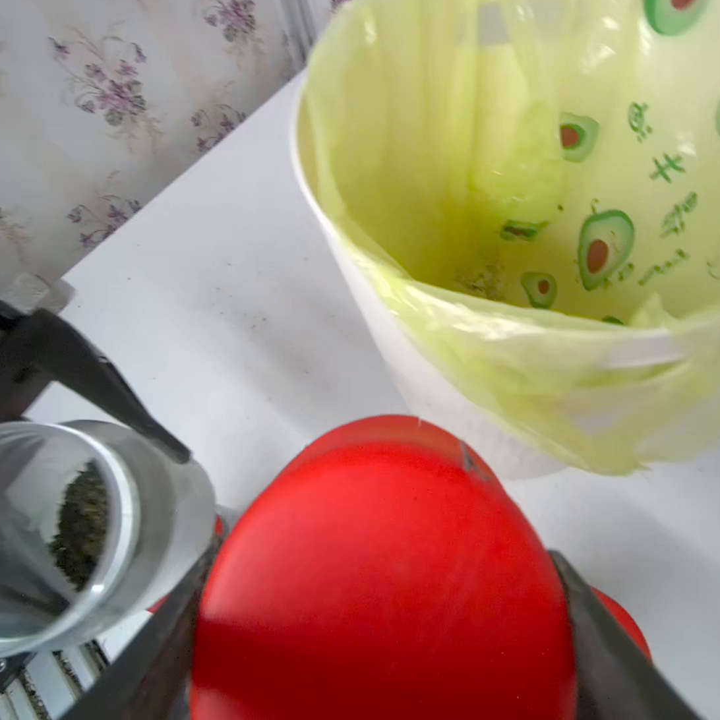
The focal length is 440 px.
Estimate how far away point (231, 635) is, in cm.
7.2
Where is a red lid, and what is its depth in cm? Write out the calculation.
Location: (382, 602)
Edge pixels: (213, 568), (554, 568)
Size in the image = 554 - 213 = 341 px
Real size ≈ 5.9 cm
Depth = focal length * real size / size in the image = 440 * 5.9 / 341 = 7.6 cm
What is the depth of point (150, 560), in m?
0.151
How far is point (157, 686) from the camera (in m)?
0.065
